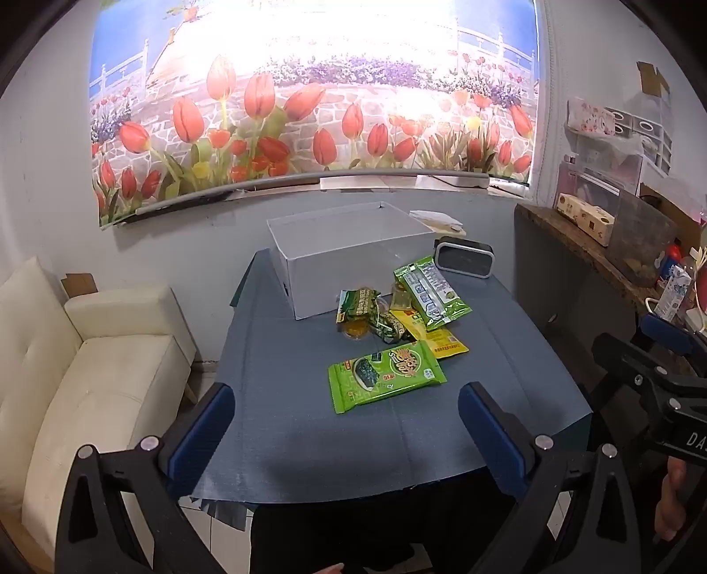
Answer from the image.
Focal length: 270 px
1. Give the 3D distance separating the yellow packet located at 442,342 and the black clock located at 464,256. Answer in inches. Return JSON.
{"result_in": 10.3}
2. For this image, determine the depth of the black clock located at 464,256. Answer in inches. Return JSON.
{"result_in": 22.2}
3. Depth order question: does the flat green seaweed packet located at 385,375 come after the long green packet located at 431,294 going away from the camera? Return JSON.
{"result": false}
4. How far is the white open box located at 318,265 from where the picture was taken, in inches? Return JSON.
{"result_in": 16.7}
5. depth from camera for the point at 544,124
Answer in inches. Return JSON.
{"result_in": 23.0}
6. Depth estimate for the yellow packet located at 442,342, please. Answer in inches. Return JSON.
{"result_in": 15.8}
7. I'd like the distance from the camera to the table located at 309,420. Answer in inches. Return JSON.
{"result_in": 12.6}
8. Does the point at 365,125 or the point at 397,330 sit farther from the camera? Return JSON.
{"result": "point at 365,125"}
